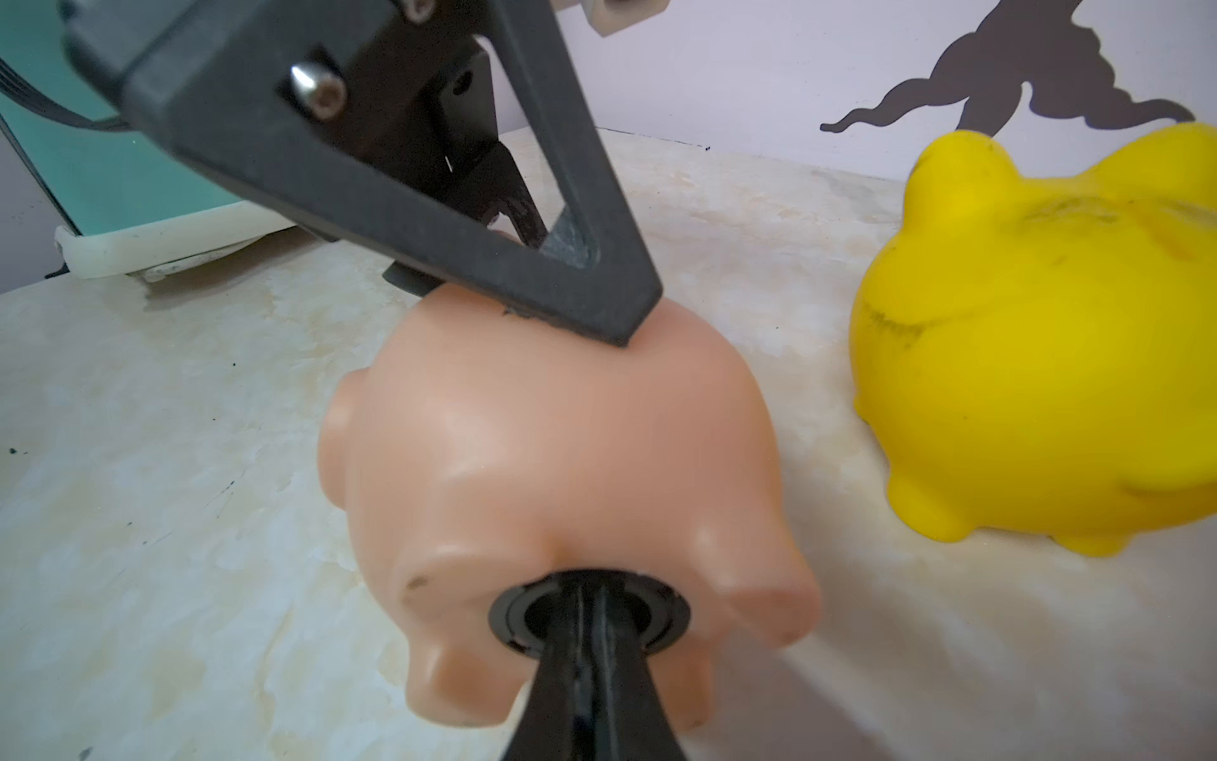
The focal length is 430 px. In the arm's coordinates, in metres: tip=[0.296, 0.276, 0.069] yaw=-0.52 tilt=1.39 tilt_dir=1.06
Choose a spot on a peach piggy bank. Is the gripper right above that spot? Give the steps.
Peach piggy bank: at (521, 453)
Spot straight below the gripper: (595, 609)
Error right in the picture ≈ -0.011 m
Error up in the picture ≈ 0.007 m
Picture right, in the arm's axes = (cos(yaw), sin(yaw)) = (cos(-0.52), sin(-0.52)) = (0.868, -0.497)
Picture up, in the arm's axes = (-sin(yaw), cos(yaw)) = (0.497, 0.868)
Move = error right · picture right + error up · picture up = -0.011 · (0.868, -0.497) + 0.007 · (0.497, 0.868) = (-0.006, 0.012) m
Goal = tip + move = (0.296, 0.276) + (-0.006, 0.012) = (0.290, 0.288) m
Distance to move = √((-0.006)² + 0.012²) = 0.013 m
Lined up (within 0.02 m)? 0.013 < 0.02, so yes
